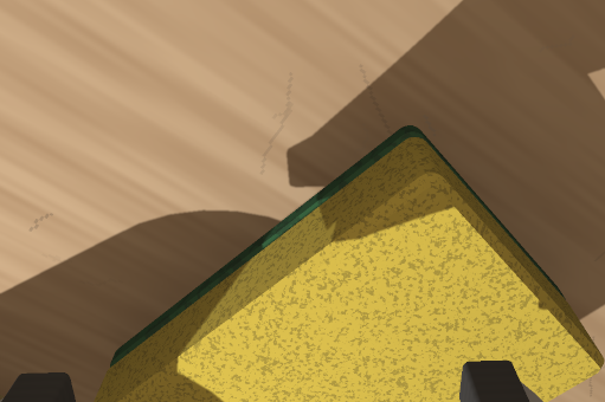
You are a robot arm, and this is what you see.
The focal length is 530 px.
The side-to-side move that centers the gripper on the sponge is 16 mm right.
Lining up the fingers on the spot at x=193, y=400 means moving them 20 mm left and 20 mm down.
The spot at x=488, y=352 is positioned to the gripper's right.
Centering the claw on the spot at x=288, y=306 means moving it 3 mm right and 7 mm up.
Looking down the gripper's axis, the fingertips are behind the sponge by 14 mm.
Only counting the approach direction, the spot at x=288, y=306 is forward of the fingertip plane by 14 mm.
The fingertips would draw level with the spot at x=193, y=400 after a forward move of 15 mm.
